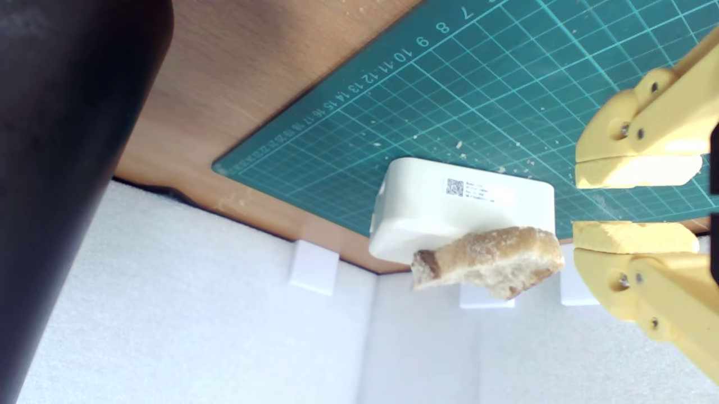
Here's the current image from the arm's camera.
Query: How far away does the surface at 332,166 sit from the point where this was shot?
(A) 39.9 cm
(B) 83.3 cm
Result: (A)
Query: Determine the distance from the surface at 42,152 to the surface at 542,353.
(A) 48.5 cm
(B) 96.3 cm
Result: (A)
Query: What's the length of the vector from the surface at 518,112 to the surface at 217,109?
(A) 16.3 cm
(B) 23.9 cm
Result: (B)
Query: For this image, is the camera closer to the surface at 152,27 or not, when compared with the surface at 42,152?
(A) No
(B) Yes
Result: (A)
